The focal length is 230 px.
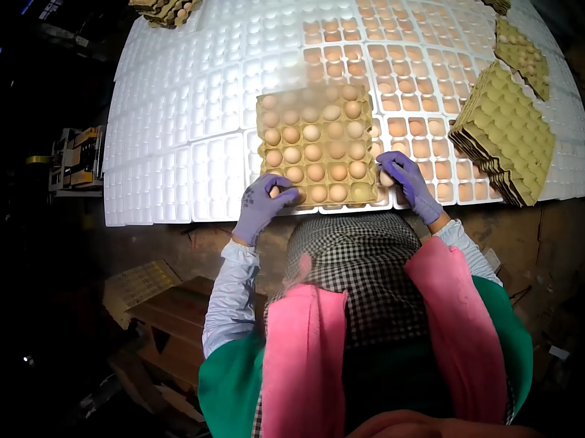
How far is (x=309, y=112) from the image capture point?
1.589ft

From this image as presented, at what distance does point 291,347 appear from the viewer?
0.197 metres

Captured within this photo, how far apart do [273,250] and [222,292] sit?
1039 mm

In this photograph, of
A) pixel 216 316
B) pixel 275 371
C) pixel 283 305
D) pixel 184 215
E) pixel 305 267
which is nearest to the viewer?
pixel 275 371

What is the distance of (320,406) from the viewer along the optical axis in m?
0.143

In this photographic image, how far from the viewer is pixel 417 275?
0.775ft

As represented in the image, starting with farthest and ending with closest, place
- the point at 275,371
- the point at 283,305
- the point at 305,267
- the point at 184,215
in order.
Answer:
the point at 184,215
the point at 305,267
the point at 283,305
the point at 275,371

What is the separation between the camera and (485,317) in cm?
15.4

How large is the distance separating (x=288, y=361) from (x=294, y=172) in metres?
0.413

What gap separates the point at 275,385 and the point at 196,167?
2.021 ft

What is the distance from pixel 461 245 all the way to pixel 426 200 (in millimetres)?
109

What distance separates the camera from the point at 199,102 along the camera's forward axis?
598 mm

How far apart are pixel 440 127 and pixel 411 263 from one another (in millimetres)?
462

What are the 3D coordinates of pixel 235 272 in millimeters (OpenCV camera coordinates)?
(-102, 96, 387)

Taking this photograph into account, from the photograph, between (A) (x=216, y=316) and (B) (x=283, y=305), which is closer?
(B) (x=283, y=305)

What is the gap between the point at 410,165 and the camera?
0.369 m

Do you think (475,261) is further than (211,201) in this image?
No

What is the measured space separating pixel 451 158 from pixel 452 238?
0.264 m

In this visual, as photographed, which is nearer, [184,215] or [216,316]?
[216,316]

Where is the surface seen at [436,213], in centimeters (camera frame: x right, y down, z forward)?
(26.4, -0.9, 35.1)

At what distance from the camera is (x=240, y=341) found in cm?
29.9

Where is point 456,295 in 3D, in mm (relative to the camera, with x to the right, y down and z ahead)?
(171, 82, 179)

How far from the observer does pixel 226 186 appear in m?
0.605
